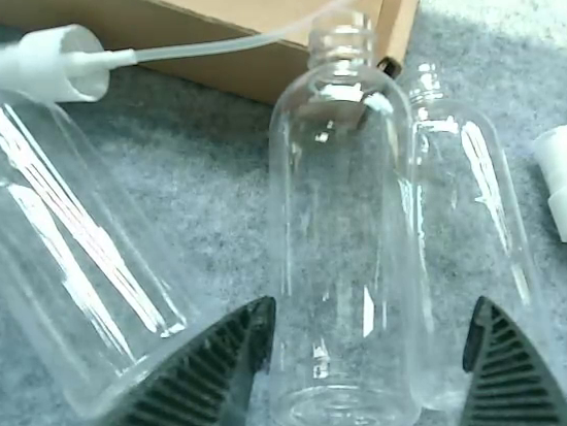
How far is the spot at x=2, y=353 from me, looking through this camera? It's 13.6 cm away.
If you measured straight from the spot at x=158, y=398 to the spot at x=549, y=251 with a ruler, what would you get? roughly 14.3 cm
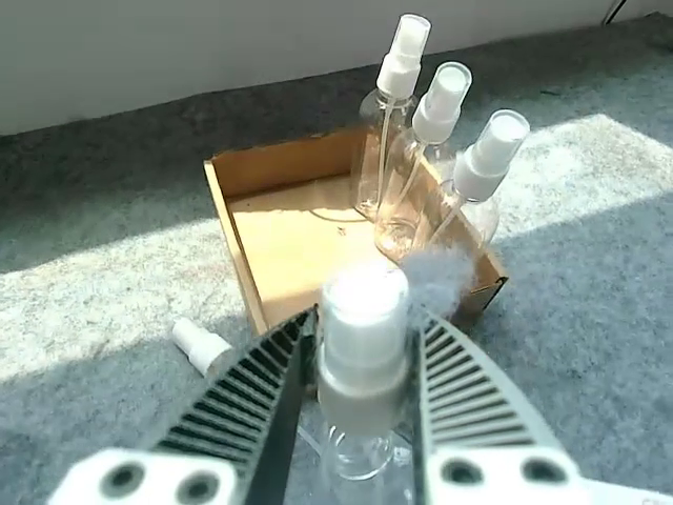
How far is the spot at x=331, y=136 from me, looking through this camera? It's 35.8 cm away.
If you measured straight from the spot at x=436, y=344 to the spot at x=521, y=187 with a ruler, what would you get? roughly 31.7 cm
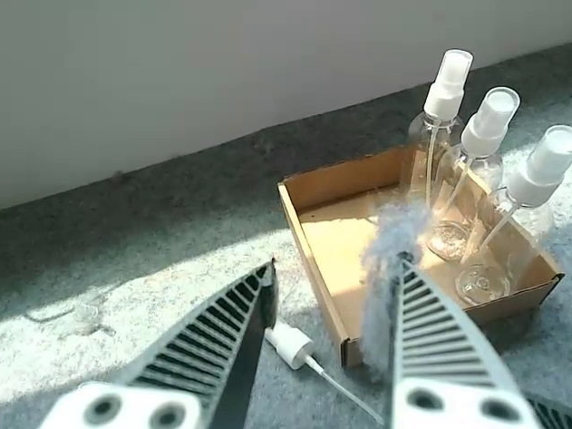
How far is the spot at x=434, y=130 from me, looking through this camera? It's 29.2 cm away.
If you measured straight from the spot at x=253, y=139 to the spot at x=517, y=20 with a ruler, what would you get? roughly 33.2 cm
